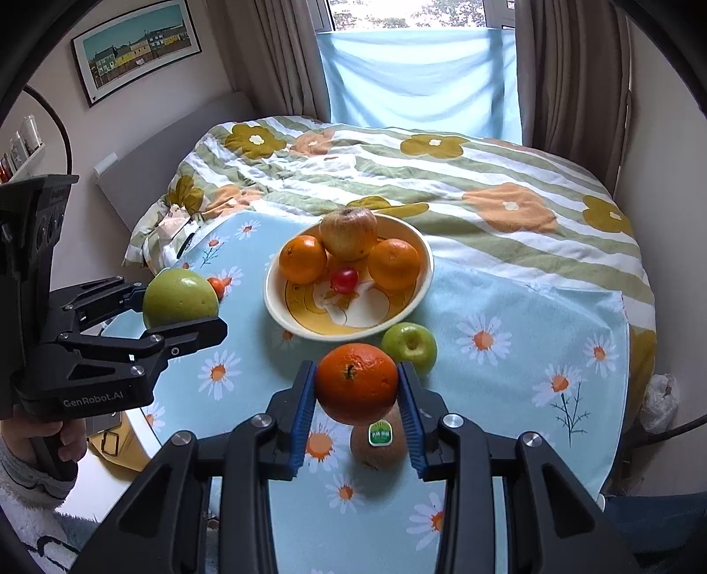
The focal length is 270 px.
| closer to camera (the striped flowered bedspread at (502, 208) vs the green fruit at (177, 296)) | The green fruit |
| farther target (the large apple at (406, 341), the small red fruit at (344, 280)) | The small red fruit |
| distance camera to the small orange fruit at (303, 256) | 11.9 inches |
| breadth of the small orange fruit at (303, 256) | 2.3 inches |
